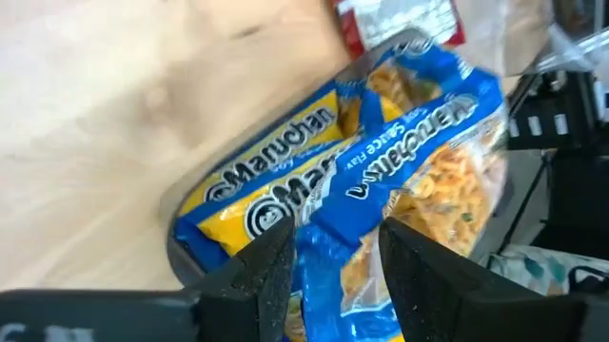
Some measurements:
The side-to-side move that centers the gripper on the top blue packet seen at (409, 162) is 3 cm right.
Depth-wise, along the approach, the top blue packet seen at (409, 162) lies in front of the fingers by 3 cm.
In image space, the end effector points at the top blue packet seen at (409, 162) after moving up.
